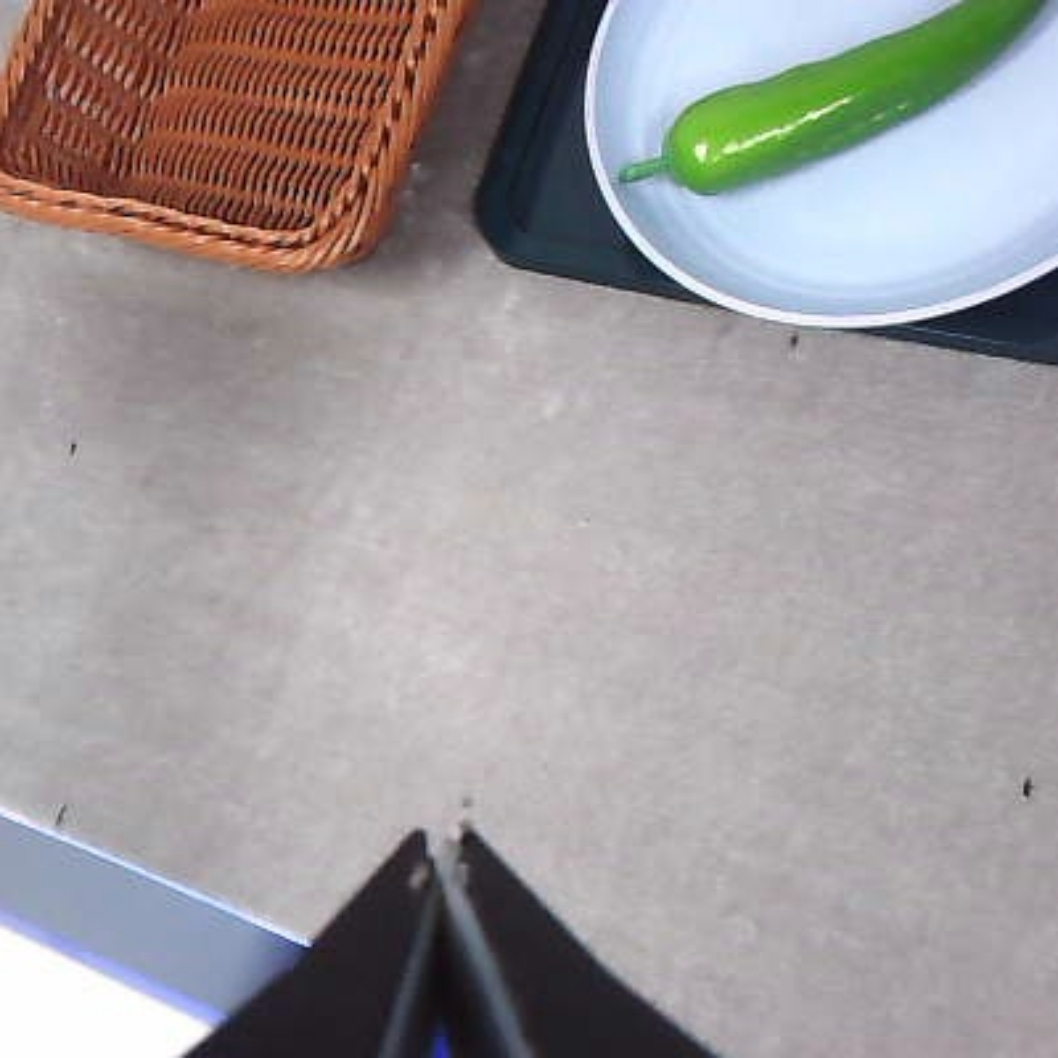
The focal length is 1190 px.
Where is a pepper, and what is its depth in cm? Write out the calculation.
Pixel: (757, 130)
Endpoints: (822, 61), (852, 142)
Size in pixels = √((852 − 822)² + (142 − 61)²) = 86 px
True size ≈ 2.8 cm
Depth = focal length × true size / size in pixels = 1190 × 2.8 / 86 = 38.7 cm
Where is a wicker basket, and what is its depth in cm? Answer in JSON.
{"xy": [228, 130], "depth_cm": 50.8}
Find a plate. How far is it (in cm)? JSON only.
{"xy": [935, 218], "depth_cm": 39.9}
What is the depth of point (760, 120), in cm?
39.5
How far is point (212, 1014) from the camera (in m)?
0.441
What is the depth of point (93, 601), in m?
0.492
